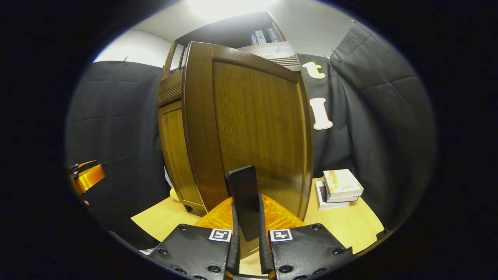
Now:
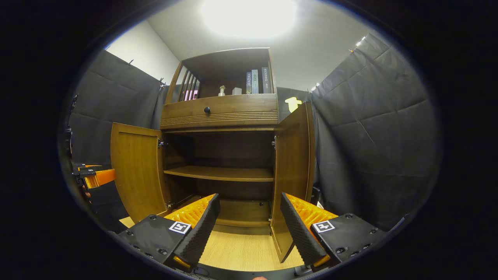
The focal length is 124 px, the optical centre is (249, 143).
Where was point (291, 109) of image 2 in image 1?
[311, 74]
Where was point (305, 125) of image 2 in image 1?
moved
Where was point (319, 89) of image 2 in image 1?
[337, 53]
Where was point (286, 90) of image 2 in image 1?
[301, 56]
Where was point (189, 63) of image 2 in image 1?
[183, 40]
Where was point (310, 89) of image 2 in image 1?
[327, 55]
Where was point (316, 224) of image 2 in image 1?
on the gripper
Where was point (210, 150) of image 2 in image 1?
hidden
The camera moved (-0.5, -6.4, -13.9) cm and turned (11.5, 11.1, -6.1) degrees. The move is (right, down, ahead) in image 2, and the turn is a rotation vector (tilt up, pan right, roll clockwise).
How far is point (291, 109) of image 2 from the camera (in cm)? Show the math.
Match in image 1: (311, 74)
Lens distortion: too large to triangulate
Depth ≈ 136.0 cm
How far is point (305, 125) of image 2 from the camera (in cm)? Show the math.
Match in image 1: it moved, so can't triangulate
Depth ≈ 19.2 cm
